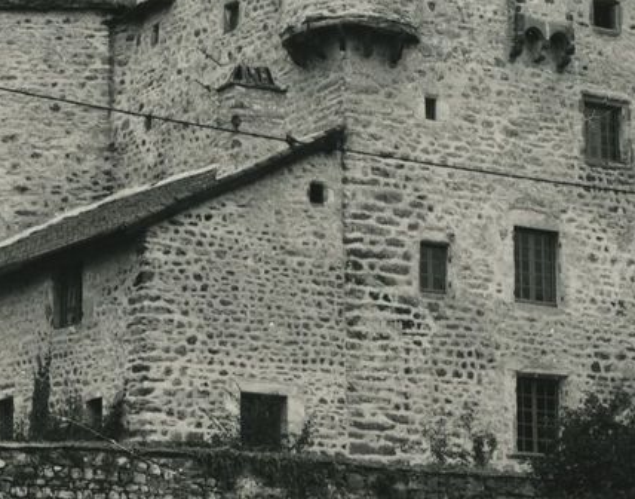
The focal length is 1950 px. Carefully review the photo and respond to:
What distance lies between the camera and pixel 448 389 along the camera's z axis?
34.6 metres

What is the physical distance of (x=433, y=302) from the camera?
34784mm

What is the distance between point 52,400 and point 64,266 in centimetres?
237

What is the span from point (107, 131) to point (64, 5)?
284 centimetres

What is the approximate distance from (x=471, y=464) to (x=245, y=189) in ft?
20.6

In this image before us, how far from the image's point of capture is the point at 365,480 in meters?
26.6

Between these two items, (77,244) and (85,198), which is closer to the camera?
(77,244)

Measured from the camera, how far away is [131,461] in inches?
983

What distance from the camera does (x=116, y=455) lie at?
24821 mm

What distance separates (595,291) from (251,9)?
838cm

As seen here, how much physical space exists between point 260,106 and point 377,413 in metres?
5.89

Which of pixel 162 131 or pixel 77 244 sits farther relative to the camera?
pixel 162 131

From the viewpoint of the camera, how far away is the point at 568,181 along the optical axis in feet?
121

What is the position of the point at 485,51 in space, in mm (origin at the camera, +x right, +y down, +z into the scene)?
(3121, -3676, 36388)

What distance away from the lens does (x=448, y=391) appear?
34.6 m

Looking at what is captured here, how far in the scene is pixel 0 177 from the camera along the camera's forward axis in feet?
132

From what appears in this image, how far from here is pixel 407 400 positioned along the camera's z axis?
34.0m

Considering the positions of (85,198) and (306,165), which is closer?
(306,165)

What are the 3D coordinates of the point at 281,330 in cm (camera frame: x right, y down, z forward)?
(-61, 136, 3285)

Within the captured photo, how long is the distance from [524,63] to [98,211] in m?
8.51

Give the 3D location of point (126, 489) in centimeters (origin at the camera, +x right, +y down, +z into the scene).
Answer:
(-243, 306, 2484)
